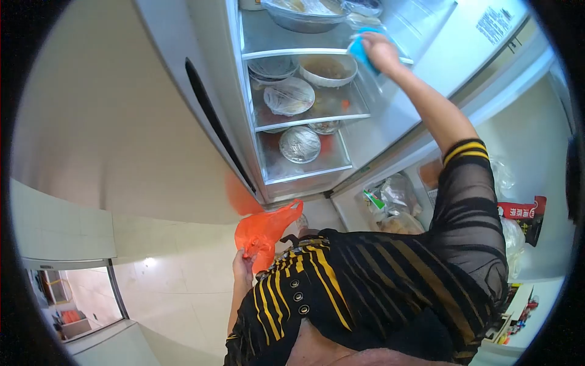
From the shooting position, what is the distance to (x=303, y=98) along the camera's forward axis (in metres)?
0.601

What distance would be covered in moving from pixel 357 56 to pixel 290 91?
31.1 cm

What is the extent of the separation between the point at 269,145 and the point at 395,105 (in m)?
0.589

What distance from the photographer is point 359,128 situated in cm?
76.5

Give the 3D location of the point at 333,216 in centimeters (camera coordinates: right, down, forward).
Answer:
(28.3, 28.2, 137.0)

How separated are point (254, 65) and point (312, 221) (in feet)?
3.745

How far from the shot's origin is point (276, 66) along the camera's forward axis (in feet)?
1.801

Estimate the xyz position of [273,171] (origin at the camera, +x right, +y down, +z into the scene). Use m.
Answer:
(-0.112, -0.036, 0.904)

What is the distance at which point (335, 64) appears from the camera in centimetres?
61.7

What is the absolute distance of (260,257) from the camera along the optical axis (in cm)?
57.8

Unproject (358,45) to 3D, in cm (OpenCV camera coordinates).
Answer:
(14.2, -30.4, 33.0)

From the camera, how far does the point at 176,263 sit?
3.775 ft

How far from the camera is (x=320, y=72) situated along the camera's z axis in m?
0.639

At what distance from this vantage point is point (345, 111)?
782 millimetres

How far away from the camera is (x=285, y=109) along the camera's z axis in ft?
1.877
